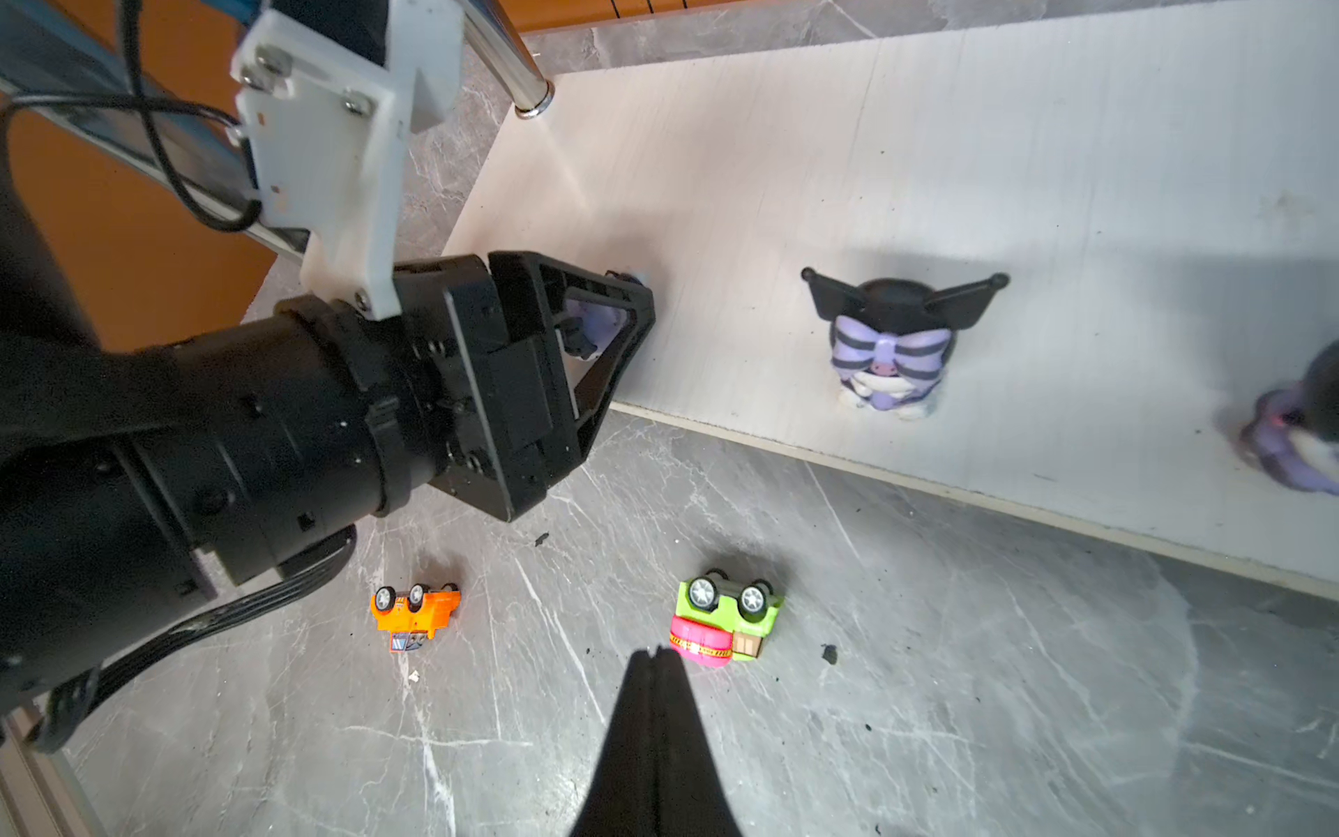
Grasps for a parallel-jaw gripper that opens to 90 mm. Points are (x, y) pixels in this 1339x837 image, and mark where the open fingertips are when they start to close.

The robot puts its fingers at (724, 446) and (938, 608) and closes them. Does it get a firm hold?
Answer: No

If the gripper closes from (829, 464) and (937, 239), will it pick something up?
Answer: Yes

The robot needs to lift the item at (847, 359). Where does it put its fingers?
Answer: [[870, 429], [898, 269]]

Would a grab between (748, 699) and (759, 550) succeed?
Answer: Yes

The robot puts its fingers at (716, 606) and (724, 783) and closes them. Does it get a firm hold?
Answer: No

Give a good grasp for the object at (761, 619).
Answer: [[729, 554], [734, 684]]

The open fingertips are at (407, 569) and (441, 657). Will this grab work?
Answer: Yes

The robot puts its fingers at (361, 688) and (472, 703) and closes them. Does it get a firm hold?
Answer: No

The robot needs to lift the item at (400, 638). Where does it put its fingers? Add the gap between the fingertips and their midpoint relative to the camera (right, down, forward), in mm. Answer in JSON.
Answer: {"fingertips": [[418, 670], [432, 568]], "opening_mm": 54, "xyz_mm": [-140, 122, 288]}

